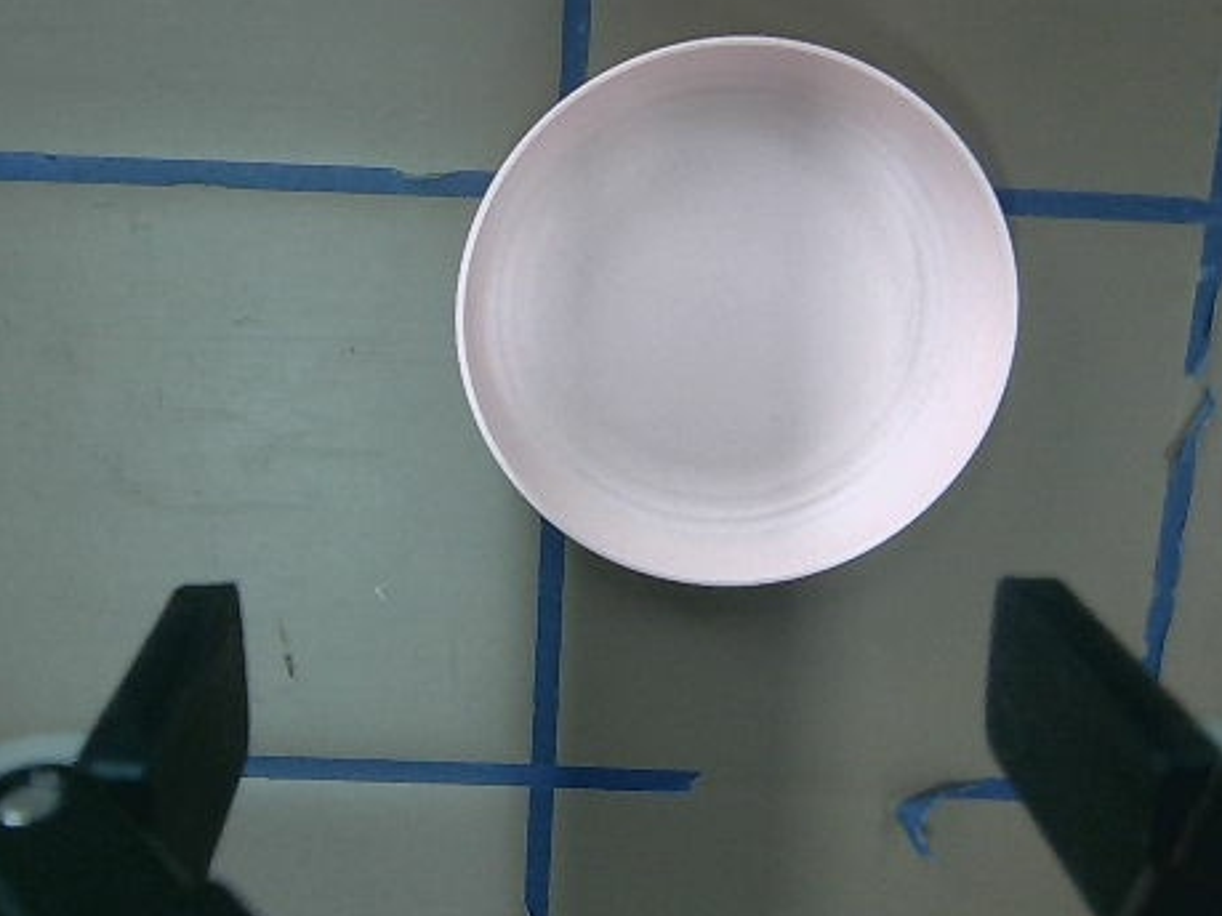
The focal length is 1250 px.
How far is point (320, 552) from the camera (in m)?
0.481
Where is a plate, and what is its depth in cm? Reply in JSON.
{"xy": [736, 291], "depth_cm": 45.4}
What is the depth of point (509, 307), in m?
0.445
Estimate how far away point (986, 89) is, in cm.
44.6
